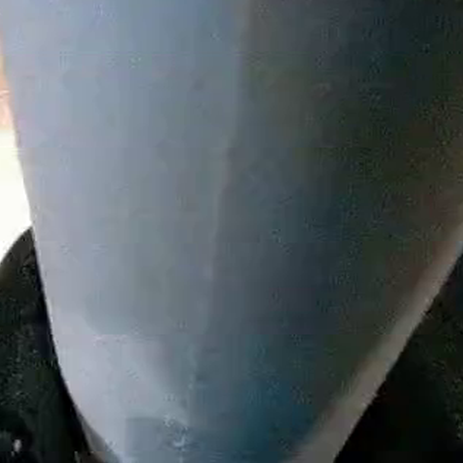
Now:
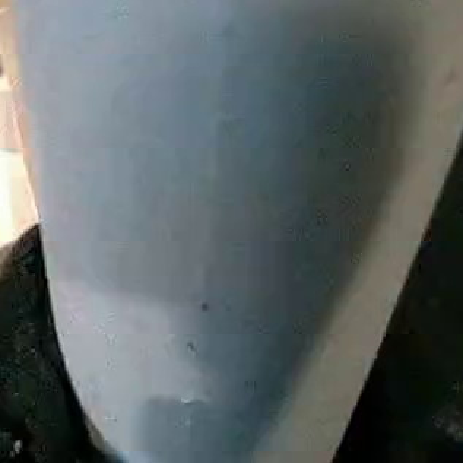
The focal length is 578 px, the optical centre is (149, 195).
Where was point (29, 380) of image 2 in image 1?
on the gripper
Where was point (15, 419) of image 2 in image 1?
on the gripper
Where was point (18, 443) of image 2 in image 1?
on the gripper
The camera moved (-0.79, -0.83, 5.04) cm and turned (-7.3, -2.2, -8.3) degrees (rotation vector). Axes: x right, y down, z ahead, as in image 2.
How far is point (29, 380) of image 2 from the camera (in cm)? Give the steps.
In image 1: it moves with the camera, so can't triangulate
Depth by eye ≈ 7.1 cm
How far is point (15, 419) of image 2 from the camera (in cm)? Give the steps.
In image 1: it moves with the camera, so can't triangulate
Depth by eye ≈ 6.6 cm
